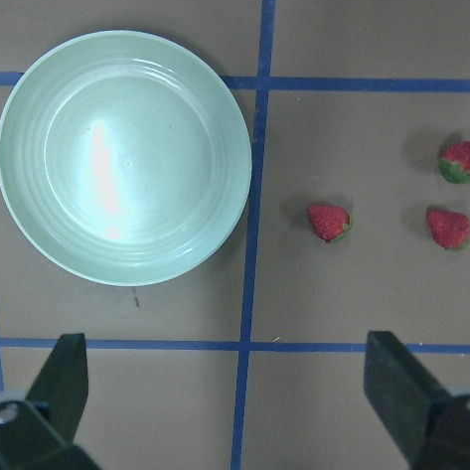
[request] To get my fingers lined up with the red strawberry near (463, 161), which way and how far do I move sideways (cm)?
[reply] 19.4 centimetres to the right
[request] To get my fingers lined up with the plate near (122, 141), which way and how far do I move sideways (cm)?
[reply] 7.2 centimetres to the left
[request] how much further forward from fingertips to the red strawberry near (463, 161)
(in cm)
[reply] about 21.9 centimetres
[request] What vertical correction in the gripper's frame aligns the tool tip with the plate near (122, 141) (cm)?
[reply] 6.4 centimetres up
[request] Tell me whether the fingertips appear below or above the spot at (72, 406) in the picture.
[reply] above
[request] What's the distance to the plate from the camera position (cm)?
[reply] about 37.4 centimetres
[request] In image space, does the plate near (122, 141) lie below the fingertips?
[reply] no
